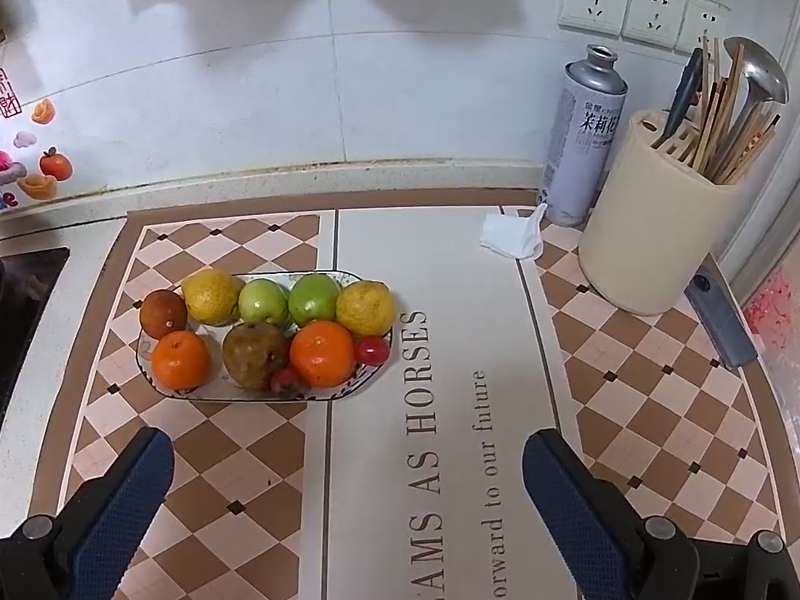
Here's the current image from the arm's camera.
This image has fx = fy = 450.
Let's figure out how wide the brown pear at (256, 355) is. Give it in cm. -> About 6.1 cm.
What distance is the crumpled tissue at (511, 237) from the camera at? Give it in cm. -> About 53.3 cm.
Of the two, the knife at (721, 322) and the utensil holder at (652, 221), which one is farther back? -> The knife.
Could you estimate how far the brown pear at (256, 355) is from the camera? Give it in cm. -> About 39.9 cm.
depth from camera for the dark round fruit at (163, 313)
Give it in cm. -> About 44.0 cm.
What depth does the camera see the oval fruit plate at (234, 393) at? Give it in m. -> About 0.438 m.
